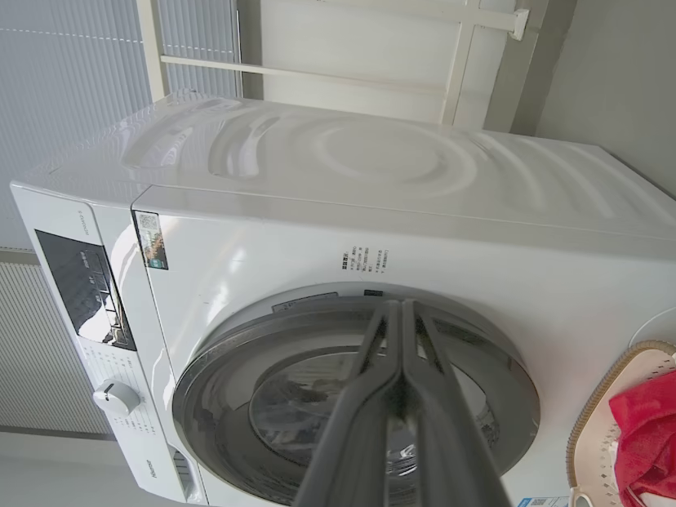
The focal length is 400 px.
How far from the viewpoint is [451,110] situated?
4.114 ft

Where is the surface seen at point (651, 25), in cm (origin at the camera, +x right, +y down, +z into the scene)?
(55.9, -41.3, 66.7)

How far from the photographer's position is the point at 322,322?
0.427m

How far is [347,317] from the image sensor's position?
1.386 ft

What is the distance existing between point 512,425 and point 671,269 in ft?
0.927

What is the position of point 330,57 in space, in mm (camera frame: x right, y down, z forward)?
(-21, -598, 1276)

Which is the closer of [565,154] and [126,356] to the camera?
[126,356]

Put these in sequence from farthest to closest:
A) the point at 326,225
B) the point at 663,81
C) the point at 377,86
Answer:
1. the point at 377,86
2. the point at 663,81
3. the point at 326,225

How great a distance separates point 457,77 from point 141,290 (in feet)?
3.537

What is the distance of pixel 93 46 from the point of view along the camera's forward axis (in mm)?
1341

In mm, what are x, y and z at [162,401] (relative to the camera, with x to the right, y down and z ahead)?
(-237, 202, 565)

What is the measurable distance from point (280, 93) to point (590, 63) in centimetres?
88.7

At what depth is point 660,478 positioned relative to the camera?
39.4 centimetres

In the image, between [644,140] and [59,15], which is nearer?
[644,140]

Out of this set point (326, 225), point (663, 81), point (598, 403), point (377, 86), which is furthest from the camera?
point (377, 86)

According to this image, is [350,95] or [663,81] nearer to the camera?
[663,81]

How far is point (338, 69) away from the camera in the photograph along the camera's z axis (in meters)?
1.289

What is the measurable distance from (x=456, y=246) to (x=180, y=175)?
1.056ft

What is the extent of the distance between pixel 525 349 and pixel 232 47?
123.0cm

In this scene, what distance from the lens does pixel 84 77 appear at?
138.5 centimetres

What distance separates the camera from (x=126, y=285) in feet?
1.538

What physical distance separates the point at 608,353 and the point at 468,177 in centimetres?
30.1

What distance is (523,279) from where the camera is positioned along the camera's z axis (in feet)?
1.393
